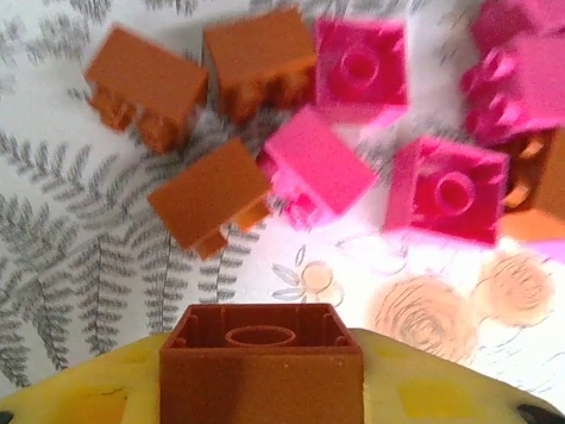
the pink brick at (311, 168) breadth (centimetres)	3.1
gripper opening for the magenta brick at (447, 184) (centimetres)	3.5
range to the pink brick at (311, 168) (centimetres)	13.6
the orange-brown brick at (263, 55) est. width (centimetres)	3.1
